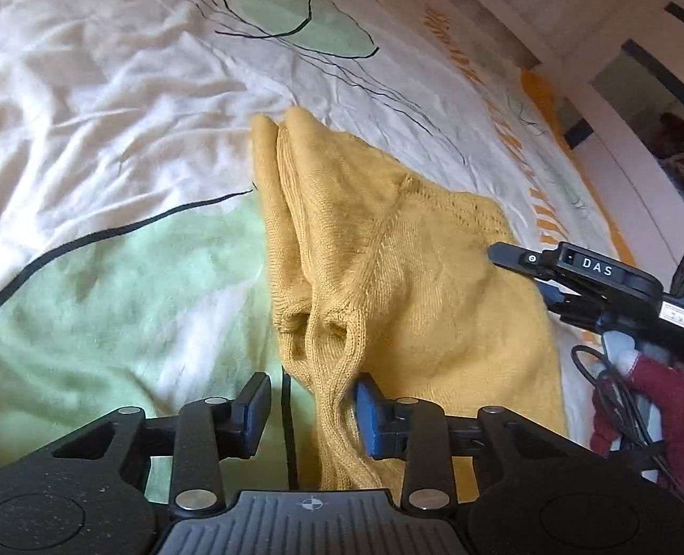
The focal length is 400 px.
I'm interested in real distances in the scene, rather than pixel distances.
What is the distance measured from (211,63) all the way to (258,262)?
174 mm

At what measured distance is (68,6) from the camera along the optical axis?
0.597 feet

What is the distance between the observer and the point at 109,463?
62 mm

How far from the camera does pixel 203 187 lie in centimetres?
17.7

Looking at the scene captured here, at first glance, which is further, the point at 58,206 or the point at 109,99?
the point at 109,99

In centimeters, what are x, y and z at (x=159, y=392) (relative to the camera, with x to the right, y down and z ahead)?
(-6.2, 3.9, 12.0)

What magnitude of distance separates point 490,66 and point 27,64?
1177mm

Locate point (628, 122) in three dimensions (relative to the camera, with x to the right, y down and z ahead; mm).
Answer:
(1400, -757, 1420)

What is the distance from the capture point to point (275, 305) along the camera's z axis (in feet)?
0.508

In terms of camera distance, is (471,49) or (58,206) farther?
(471,49)

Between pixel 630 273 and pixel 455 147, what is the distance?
28.6cm

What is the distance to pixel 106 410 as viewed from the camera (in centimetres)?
10.5

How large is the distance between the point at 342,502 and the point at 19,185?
16.2cm

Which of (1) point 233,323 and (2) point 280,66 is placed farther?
(2) point 280,66

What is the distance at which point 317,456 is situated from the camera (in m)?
0.137

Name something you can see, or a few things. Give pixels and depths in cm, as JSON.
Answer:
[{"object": "yellow knitted sweater", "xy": [400, 269], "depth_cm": 18.1}, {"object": "white bedspread", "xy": [50, 115], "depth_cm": 13.7}]

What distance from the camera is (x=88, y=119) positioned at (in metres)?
0.153

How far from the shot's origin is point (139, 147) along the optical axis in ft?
0.541
